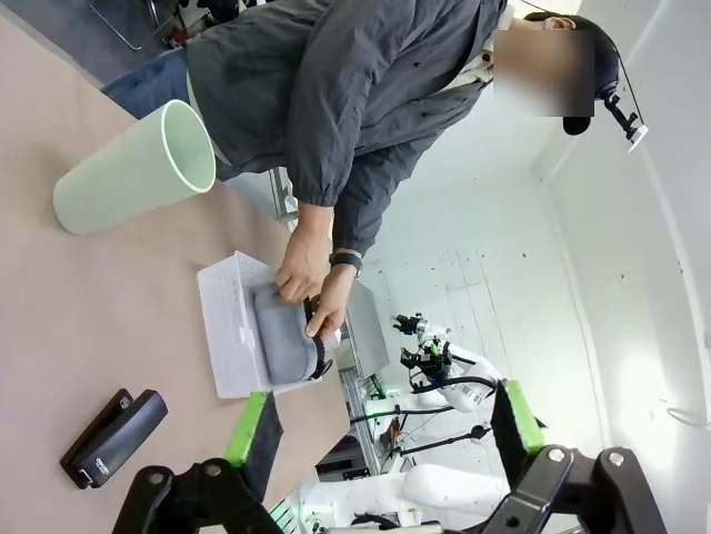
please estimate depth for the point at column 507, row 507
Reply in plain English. The camera is separated from the point at column 507, row 507 by 2.8 inches.
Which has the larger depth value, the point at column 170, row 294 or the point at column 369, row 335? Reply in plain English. Between the point at column 170, row 294 and the point at column 369, row 335, the more distant from the lens is the point at column 369, row 335.
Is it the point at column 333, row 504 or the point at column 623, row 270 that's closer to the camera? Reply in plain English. Of the point at column 333, row 504 and the point at column 623, row 270, the camera is closer to the point at column 333, row 504.
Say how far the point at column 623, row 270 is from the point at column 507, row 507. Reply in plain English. A straight line from the point at column 623, row 270 to the point at column 507, row 507 would be 115.8 inches long.
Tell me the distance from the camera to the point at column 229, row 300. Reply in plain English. The depth of the point at column 229, row 300 is 21.6 inches.
